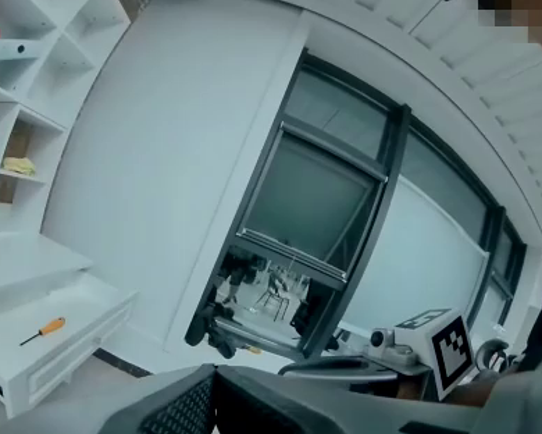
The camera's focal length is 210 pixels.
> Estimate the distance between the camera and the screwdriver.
0.30 m
